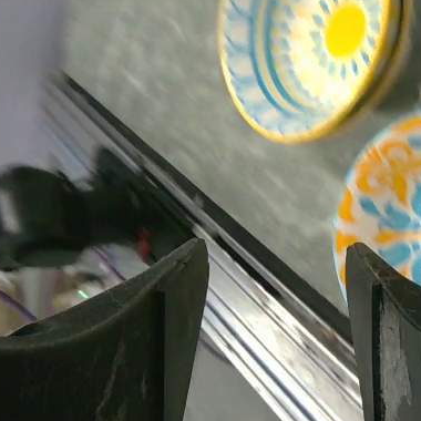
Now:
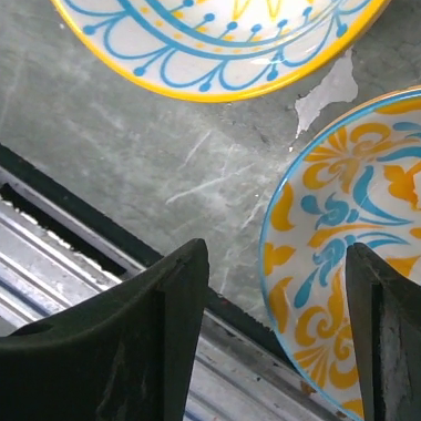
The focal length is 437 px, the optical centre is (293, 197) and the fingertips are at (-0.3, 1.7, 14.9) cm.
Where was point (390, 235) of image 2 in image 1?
out of view
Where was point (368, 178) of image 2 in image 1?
out of view
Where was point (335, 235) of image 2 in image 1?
[399, 238]
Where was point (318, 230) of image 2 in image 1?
[382, 231]
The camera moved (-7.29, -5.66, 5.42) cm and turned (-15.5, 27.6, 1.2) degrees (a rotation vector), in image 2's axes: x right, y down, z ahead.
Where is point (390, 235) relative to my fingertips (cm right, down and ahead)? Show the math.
In image 1: out of view, so can't triangulate
Depth by eye ≈ 17.7 cm
Right of the camera = (x - centre x) · depth / focal length = (390 - 293) · 17.7 / 437 = 3.9 cm
Down from the camera = (y - centre y) · depth / focal length = (235 - 197) · 17.7 / 437 = 1.5 cm
From the fingertips = (right, down, depth) - fingertips = (3.9, 1.5, 17.7) - (-0.3, 1.7, 14.9) = (4.2, -0.2, 2.8) cm
Between the fingers? no
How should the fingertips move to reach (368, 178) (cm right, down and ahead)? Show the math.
In image 1: out of view, so can't triangulate
Depth by eye ≈ 16.6 cm
Right of the camera = (x - centre x) · depth / focal length = (368 - 293) · 16.6 / 437 = 2.8 cm
Down from the camera = (y - centre y) · depth / focal length = (178 - 197) · 16.6 / 437 = -0.7 cm
From the fingertips = (right, down, depth) - fingertips = (2.8, -0.7, 16.6) - (-0.3, 1.7, 14.9) = (3.1, -2.4, 1.7) cm
Between the fingers? no
